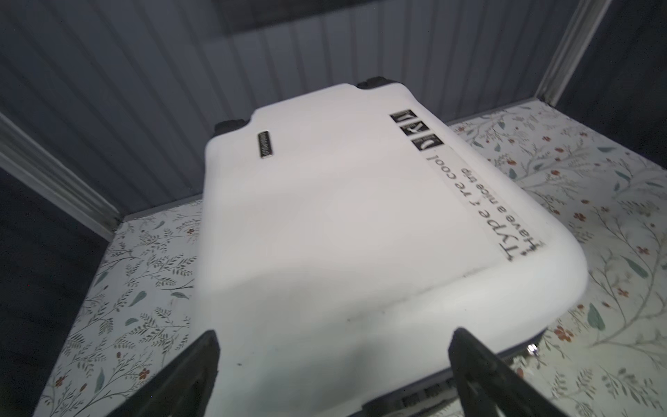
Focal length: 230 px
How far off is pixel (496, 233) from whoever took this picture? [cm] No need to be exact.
Roughly 17cm from the viewpoint.
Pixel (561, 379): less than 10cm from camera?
Nope
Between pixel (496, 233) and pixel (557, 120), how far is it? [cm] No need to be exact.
It comes to 61cm.
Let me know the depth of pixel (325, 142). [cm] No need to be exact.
About 27cm.
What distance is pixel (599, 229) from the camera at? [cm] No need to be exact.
Depth: 38cm.
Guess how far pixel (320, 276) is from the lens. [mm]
That's 170mm.
